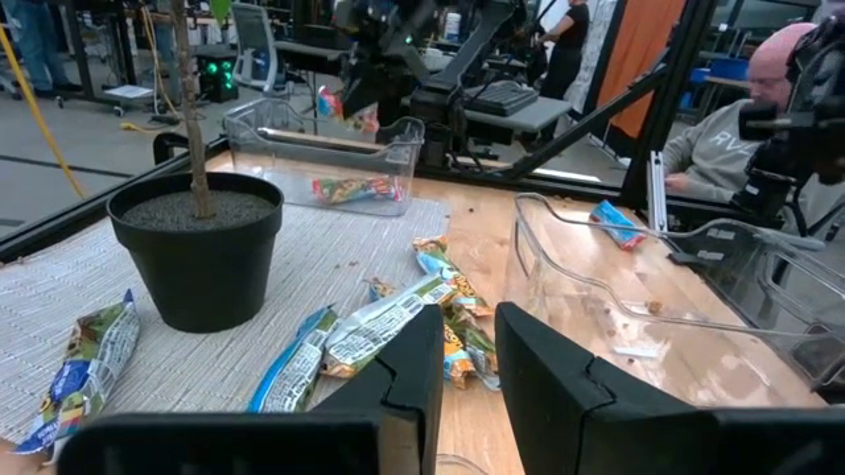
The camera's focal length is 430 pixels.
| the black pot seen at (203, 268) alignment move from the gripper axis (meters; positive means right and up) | (-0.167, -0.064) |
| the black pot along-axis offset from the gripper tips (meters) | 0.177 |
